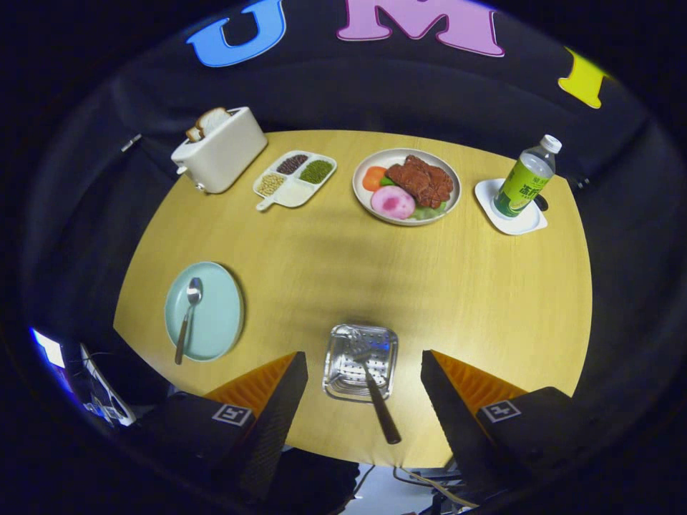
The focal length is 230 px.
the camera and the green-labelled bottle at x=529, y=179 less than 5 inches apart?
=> no
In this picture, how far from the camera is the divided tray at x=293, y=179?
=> 18.8 inches
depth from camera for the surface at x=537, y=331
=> 9.9 inches
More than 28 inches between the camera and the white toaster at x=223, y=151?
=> no
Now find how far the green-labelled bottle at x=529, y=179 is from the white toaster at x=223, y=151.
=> 23.9 inches
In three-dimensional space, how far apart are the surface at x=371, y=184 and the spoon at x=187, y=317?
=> 18.7 inches
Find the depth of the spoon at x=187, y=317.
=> 15.0 inches
